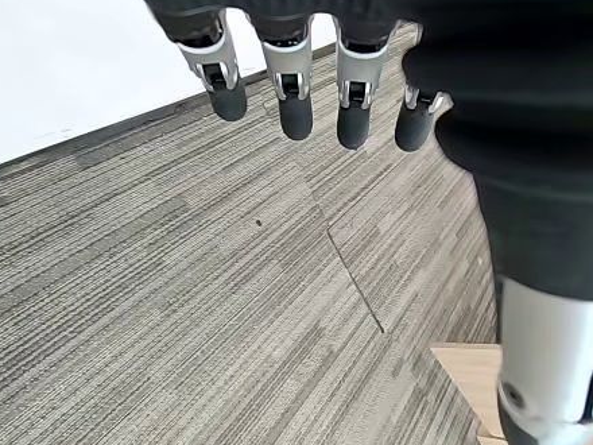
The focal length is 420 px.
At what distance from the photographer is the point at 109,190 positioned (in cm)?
64.4

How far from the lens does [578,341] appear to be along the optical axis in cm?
6.6

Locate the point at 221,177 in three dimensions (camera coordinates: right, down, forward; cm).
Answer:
(-13.5, -8.2, 78.5)

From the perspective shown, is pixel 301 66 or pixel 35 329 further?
pixel 35 329

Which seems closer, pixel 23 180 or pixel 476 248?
pixel 23 180

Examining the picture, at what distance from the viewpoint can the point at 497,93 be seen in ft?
0.187

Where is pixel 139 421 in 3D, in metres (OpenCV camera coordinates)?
(-0.222, 0.284, 0.603)

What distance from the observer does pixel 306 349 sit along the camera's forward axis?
84.4 centimetres

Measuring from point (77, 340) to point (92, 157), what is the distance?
259 millimetres

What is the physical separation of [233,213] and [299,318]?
25.3 centimetres

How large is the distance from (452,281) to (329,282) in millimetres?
620

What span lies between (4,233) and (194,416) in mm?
370

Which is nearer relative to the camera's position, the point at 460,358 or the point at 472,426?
the point at 460,358

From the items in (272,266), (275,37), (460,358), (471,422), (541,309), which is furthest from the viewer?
(471,422)

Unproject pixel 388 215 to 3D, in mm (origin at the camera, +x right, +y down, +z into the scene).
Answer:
(259, -20, 1154)

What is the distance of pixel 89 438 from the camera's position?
557mm

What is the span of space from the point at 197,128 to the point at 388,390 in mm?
745

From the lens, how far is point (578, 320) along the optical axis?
64mm

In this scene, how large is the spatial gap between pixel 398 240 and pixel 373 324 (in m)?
0.267

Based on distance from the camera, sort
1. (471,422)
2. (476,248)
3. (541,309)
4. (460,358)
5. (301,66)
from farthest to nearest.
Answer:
(476,248)
(471,422)
(460,358)
(301,66)
(541,309)

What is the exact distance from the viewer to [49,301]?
56.4 cm

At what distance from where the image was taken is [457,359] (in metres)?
1.008

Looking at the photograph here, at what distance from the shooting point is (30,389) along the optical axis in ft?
1.737
